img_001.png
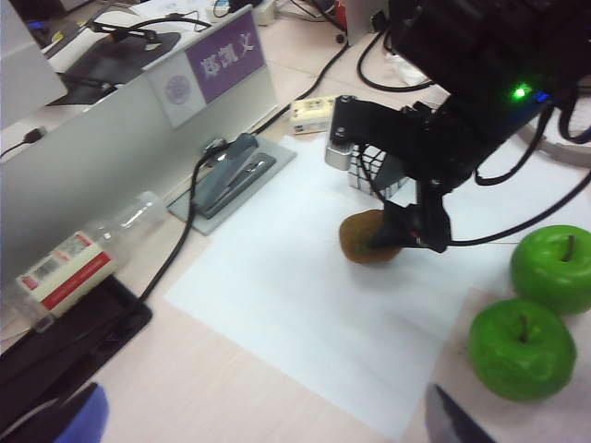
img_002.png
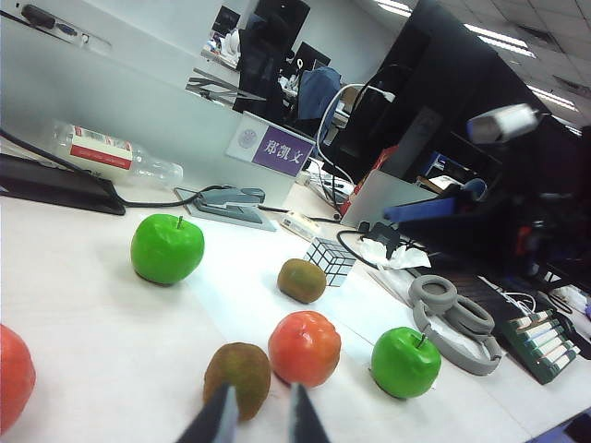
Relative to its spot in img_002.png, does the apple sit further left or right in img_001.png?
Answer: right
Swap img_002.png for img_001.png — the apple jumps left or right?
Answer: right
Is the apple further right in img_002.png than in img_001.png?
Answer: no
